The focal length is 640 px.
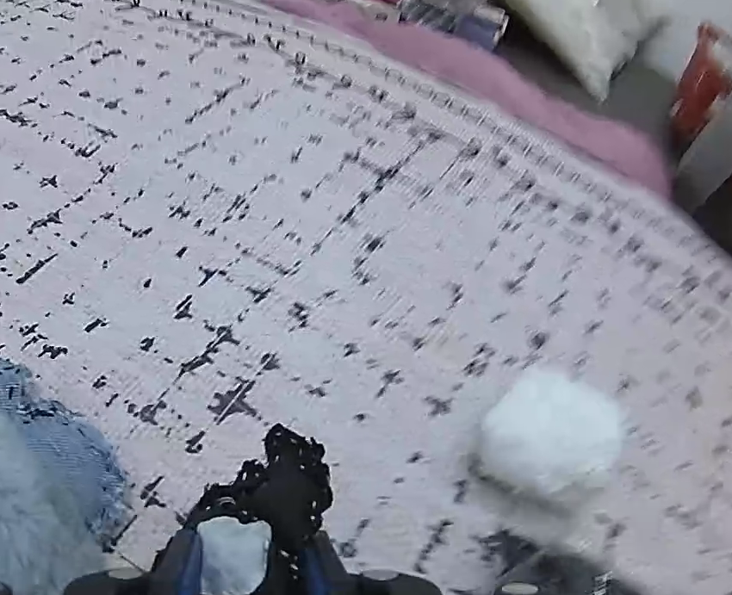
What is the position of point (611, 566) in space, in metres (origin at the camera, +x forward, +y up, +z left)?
(0.194, -0.087, -0.087)

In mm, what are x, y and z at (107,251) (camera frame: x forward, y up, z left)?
(240, 20, 101)

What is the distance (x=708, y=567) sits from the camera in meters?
0.20

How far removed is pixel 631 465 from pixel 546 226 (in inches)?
5.44

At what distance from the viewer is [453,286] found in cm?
27.3

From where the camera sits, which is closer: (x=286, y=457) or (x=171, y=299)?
(x=286, y=457)

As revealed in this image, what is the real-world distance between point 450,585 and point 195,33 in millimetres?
348

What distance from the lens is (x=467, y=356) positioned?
24.6cm

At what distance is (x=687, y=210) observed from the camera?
1.902ft

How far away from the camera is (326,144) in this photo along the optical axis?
32.0 cm

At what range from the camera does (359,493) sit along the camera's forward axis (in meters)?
0.19

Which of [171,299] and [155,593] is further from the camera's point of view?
[171,299]

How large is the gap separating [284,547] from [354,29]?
17.65 inches

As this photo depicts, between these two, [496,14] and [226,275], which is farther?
[496,14]

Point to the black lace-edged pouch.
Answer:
(275, 552)

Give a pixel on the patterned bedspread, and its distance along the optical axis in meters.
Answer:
(176, 207), 0.264 meters

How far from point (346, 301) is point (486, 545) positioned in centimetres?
10.7

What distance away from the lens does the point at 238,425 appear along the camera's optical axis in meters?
0.20

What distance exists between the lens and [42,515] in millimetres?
111
